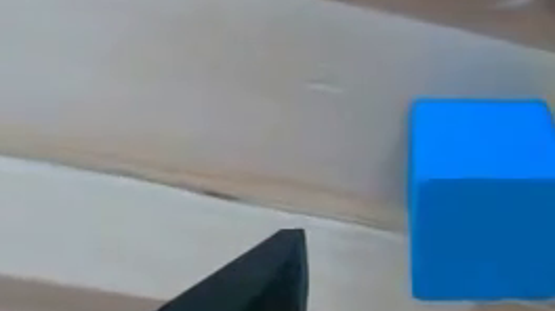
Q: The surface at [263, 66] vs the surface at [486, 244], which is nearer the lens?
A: surface at [486, 244]
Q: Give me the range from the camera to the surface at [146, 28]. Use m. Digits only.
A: 0.144
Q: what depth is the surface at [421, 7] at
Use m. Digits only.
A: 0.133
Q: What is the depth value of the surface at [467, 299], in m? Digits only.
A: 0.129
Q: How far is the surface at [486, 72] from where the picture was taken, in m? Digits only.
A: 0.139
